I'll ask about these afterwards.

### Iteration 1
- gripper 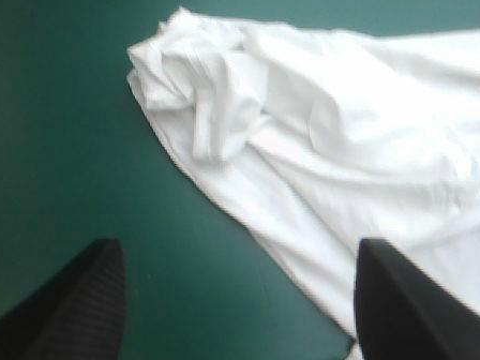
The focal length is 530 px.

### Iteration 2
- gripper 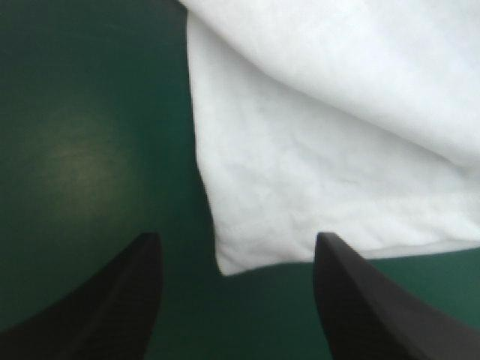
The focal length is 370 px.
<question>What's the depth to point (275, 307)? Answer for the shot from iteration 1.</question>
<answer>36.0 cm</answer>

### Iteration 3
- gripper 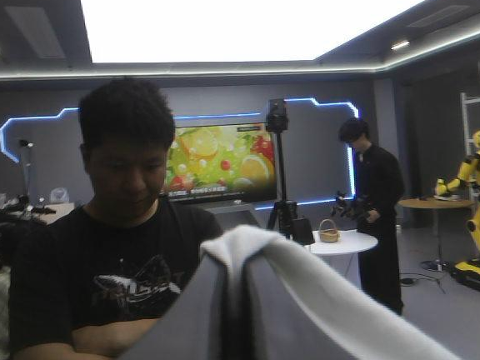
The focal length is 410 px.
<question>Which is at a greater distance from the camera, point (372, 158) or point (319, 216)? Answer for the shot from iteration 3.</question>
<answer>point (319, 216)</answer>

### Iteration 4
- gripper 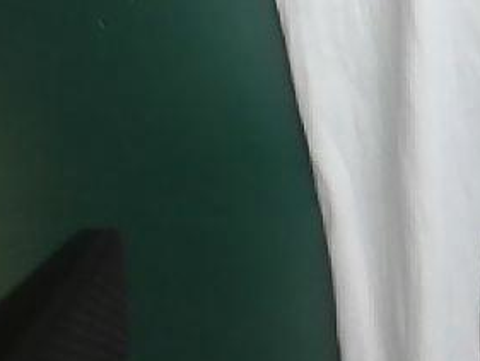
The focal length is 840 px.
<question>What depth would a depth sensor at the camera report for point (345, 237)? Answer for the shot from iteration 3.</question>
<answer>293.0 cm</answer>

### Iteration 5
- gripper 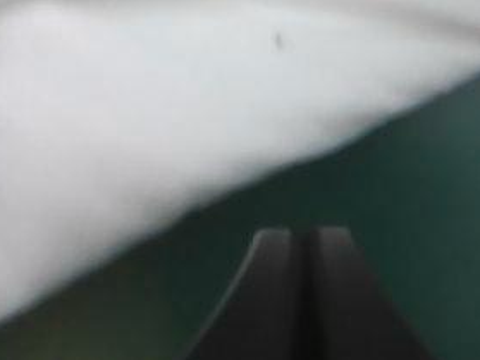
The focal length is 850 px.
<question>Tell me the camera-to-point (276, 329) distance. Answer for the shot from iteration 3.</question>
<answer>7.6 cm</answer>
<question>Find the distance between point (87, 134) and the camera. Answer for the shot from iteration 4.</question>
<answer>28.5 cm</answer>
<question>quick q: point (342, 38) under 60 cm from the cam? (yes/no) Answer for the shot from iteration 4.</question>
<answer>yes</answer>
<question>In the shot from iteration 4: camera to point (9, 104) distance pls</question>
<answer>28.5 cm</answer>
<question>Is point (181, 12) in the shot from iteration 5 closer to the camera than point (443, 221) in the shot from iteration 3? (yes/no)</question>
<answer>yes</answer>
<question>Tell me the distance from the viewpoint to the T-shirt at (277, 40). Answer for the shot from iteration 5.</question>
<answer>26.2 cm</answer>
